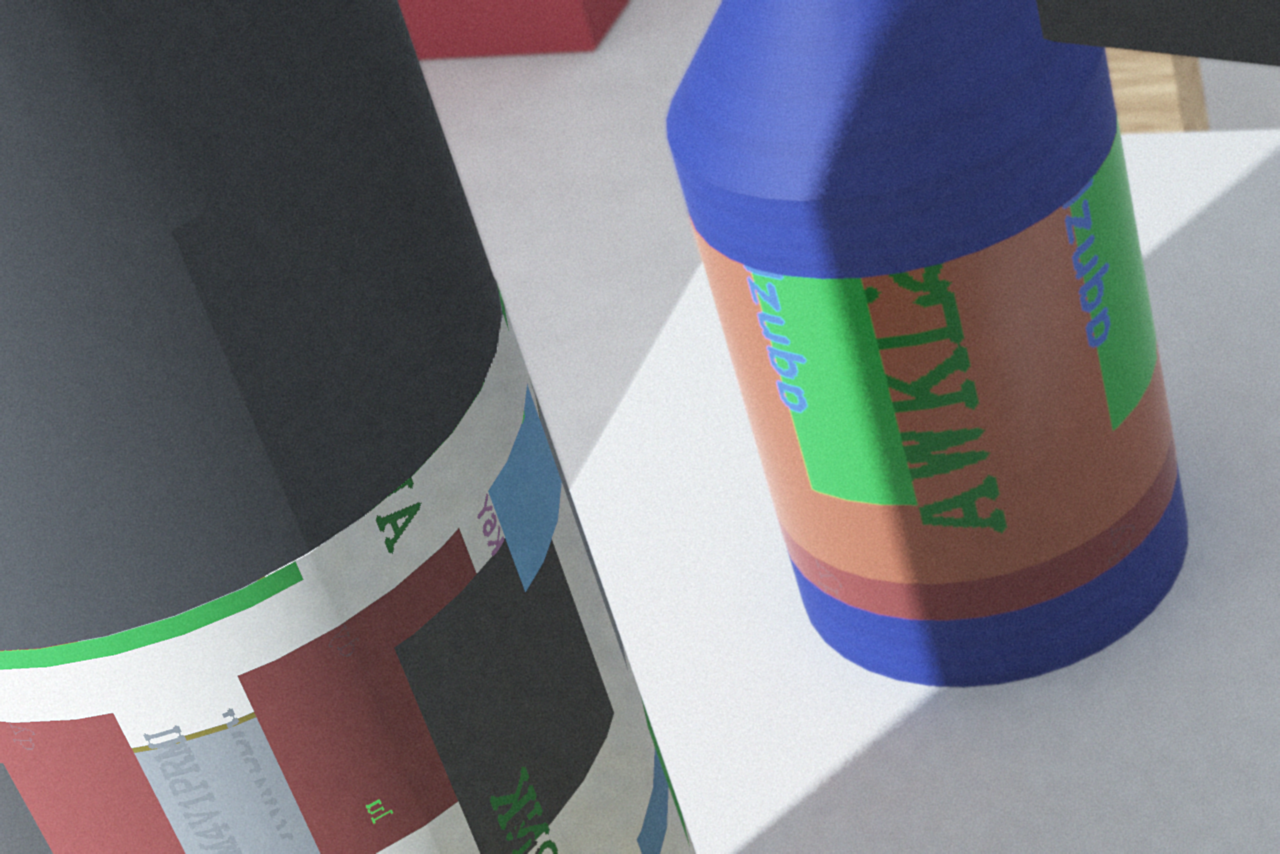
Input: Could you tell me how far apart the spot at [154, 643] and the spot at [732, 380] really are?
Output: Close to 28.3 cm.
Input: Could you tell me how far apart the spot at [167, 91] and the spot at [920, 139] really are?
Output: Close to 16.9 cm.
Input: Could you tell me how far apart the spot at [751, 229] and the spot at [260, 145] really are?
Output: Close to 16.6 cm.
